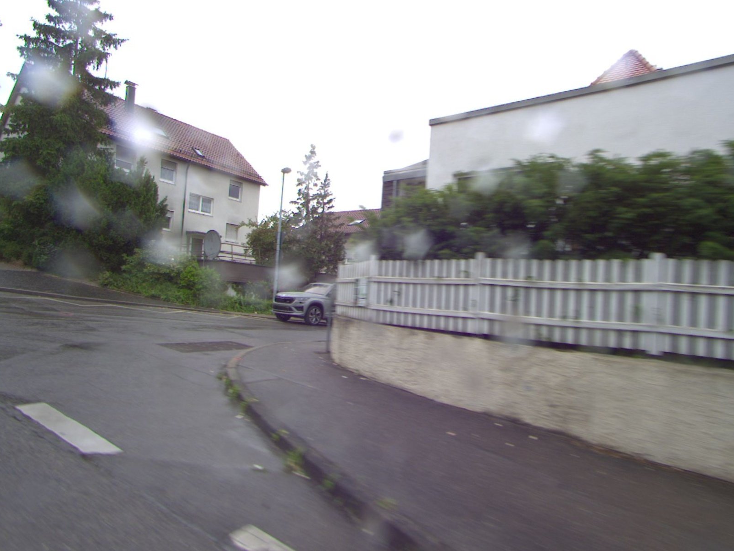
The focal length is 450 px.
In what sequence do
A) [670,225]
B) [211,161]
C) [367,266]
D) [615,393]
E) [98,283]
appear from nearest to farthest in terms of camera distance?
1. [615,393]
2. [670,225]
3. [367,266]
4. [98,283]
5. [211,161]

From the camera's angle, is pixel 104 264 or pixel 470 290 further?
pixel 104 264

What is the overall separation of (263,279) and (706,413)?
1888 cm

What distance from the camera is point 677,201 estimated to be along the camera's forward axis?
454 centimetres

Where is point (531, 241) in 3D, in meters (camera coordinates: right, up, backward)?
(2.06, 0.40, -5.58)

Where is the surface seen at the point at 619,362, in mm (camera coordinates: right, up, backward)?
(2483, -818, -4303)

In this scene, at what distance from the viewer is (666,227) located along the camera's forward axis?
14.7 ft

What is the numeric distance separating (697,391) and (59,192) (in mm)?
20027

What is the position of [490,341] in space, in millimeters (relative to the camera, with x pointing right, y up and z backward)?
(1422, -731, -5098)

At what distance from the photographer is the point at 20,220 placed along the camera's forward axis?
2065cm

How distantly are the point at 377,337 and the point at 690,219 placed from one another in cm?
387

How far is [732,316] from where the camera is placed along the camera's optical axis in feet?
12.8

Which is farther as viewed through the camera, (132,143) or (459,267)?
(132,143)

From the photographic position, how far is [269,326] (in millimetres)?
13843

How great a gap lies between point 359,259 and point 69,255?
14.7 meters

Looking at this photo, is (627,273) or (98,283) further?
(98,283)

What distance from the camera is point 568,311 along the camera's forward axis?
15.7 feet

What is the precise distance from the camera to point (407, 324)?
6045 mm

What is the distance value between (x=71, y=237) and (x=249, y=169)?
20429 mm

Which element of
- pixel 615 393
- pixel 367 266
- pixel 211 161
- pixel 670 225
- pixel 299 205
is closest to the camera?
pixel 615 393

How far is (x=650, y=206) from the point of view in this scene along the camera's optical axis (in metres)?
4.41

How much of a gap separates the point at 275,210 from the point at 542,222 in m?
18.3

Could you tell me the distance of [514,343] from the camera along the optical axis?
4.94 metres
